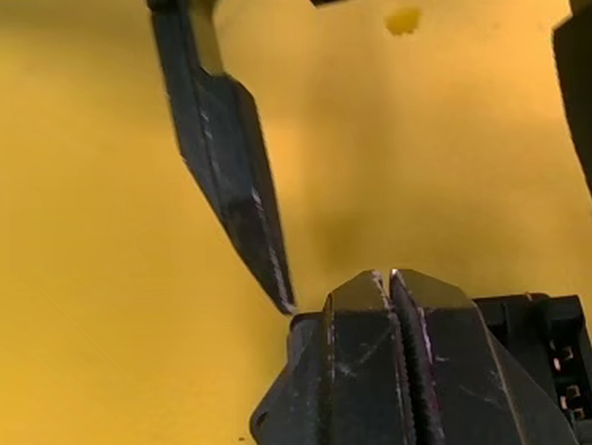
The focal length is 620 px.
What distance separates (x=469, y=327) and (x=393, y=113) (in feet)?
0.362

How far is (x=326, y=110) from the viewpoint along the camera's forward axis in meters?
0.177

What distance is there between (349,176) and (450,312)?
0.093 metres

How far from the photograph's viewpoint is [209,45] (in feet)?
0.435

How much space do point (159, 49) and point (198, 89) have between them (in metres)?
0.012

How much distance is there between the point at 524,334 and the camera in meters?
0.127

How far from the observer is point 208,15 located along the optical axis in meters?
0.134

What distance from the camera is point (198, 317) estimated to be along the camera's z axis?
0.148m

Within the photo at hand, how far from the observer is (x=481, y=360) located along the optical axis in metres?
0.068

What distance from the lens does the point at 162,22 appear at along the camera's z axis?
4.98 inches

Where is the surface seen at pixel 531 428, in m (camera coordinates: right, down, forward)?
(0.024, 0.021, 0.062)

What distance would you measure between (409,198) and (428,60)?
4.8 centimetres

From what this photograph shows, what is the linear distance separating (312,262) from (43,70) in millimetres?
107

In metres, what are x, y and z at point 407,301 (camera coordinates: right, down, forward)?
(0.015, 0.011, 0.082)

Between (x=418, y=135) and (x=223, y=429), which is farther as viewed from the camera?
(x=418, y=135)

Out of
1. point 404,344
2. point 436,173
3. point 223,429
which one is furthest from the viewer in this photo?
point 436,173

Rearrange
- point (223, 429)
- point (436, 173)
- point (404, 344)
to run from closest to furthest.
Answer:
point (404, 344) → point (223, 429) → point (436, 173)

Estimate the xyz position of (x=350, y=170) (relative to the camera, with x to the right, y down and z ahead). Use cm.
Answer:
(1.5, -1.4, 16.7)

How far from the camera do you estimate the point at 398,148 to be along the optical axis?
0.553 ft

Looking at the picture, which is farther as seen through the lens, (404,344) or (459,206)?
(459,206)

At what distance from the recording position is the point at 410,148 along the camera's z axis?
168 millimetres

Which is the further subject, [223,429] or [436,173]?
[436,173]

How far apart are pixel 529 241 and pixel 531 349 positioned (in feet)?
0.115
